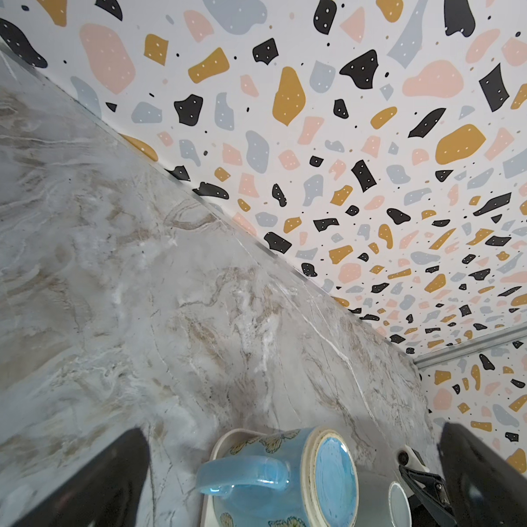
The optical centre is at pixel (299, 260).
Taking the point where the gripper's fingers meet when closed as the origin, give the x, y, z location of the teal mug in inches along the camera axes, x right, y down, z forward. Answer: -0.4, 4.0, 5.6
